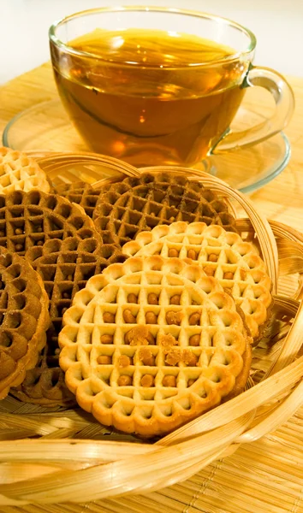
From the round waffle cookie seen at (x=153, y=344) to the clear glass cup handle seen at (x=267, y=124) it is 153 millimeters.
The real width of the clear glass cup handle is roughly 27 millimeters.
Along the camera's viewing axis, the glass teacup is 389 millimeters out.
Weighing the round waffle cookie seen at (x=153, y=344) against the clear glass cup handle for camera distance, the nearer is the round waffle cookie.
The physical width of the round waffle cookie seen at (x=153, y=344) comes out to 64 millimeters.
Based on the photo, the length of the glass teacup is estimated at 113 millimeters.
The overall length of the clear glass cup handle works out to 47 millimeters.
